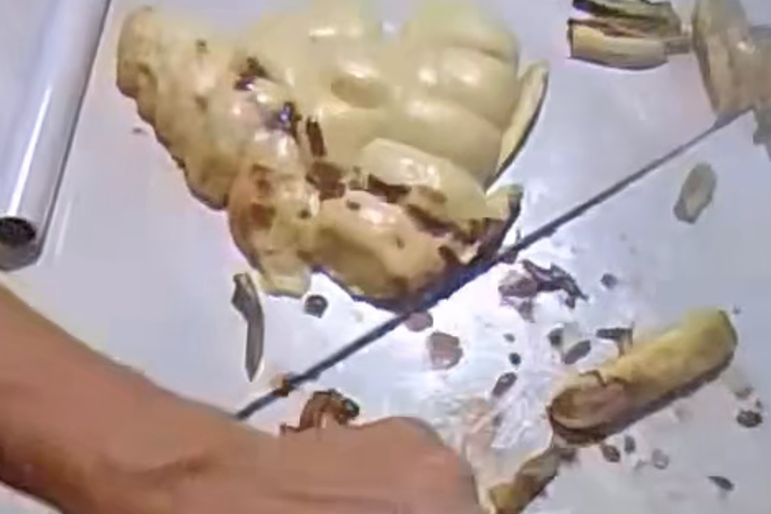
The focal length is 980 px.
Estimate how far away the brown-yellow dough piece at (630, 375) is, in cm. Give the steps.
Endpoints: (551, 427), (735, 329)
True size: about 8.5 cm
Size in the image = sqrt((735 - 551)^2 + (427 - 329)^2) = 208 px
Depth = focal length * true size / size in the image = 980 * 8.5 / 208 = 40.0 cm
